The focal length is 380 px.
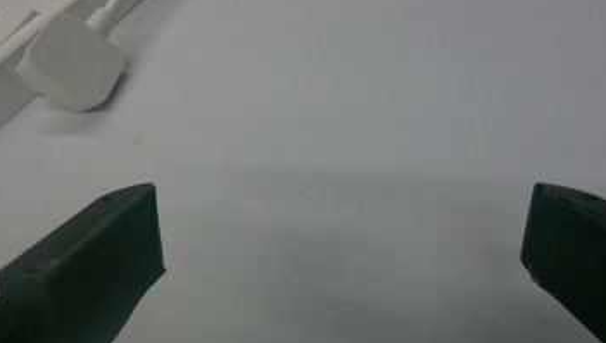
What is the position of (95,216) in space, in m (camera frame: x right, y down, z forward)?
(-0.041, 0.009, 0.073)

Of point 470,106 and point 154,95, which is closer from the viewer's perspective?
point 470,106

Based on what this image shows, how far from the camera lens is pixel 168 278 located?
13.4cm

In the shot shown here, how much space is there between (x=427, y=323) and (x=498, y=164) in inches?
2.58

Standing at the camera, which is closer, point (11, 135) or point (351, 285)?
point (351, 285)

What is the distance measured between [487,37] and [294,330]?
157 millimetres

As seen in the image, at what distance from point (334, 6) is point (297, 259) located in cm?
14.6

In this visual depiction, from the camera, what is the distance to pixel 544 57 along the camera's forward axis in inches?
6.47

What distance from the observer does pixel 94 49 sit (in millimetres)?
184

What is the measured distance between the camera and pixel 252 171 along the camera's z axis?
0.154m

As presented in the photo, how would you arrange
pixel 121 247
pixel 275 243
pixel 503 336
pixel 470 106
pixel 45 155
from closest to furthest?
pixel 121 247 → pixel 503 336 → pixel 275 243 → pixel 470 106 → pixel 45 155

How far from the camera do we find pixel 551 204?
81 millimetres

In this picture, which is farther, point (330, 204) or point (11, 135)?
point (11, 135)

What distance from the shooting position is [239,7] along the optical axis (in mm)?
221

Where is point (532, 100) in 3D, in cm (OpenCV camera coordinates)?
(9.4, -2.9, 15.3)

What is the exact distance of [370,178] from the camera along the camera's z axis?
144 millimetres

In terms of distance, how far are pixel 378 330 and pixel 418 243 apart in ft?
0.104

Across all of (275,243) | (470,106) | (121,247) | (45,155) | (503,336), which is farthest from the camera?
(45,155)

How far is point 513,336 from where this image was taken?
10.8 centimetres

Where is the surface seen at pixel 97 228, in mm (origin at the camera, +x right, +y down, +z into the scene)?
(-38, 11, 69)

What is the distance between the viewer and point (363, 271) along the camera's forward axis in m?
0.125

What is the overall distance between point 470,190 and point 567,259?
0.057 metres

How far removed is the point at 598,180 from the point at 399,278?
0.079 meters
